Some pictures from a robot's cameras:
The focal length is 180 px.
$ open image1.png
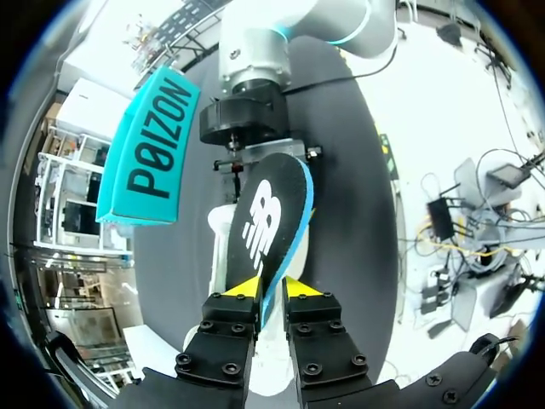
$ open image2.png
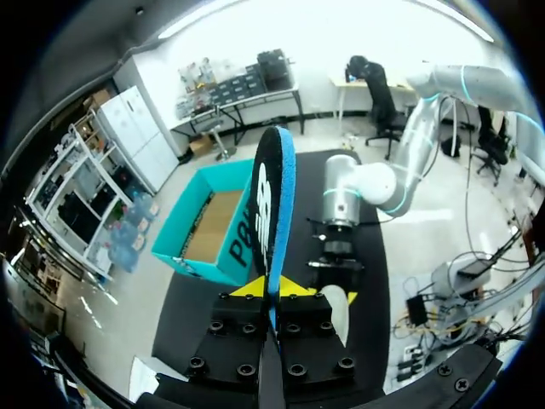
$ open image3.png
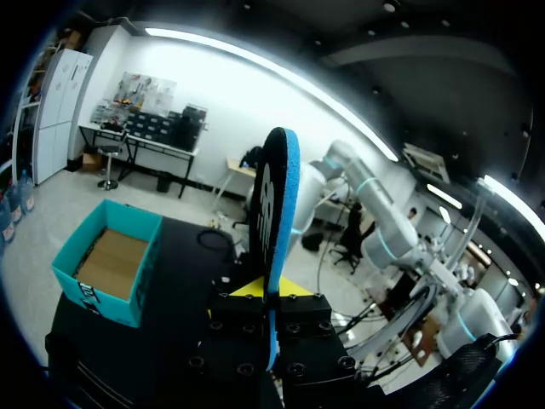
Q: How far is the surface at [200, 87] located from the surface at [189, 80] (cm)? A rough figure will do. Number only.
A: 25
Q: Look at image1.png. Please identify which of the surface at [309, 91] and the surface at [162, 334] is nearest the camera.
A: surface at [309, 91]
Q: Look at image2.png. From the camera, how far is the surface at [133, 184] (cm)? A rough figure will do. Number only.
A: 225
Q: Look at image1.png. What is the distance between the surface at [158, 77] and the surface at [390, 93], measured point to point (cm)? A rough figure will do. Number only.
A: 130
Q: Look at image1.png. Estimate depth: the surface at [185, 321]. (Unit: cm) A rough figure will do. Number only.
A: 31
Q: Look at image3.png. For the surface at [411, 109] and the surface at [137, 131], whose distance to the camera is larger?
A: surface at [411, 109]
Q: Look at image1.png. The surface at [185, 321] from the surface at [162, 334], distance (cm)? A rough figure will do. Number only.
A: 18
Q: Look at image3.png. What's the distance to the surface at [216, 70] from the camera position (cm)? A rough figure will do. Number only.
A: 223
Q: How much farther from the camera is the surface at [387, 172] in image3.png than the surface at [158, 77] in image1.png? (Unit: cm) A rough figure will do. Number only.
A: 410
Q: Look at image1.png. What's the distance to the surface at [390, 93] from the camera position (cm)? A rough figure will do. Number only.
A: 84
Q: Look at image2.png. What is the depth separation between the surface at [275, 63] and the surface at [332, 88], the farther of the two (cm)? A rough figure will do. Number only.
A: 50
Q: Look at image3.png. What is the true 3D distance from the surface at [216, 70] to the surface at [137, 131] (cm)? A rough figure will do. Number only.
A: 161
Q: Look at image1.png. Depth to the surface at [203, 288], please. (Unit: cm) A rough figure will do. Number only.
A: 30
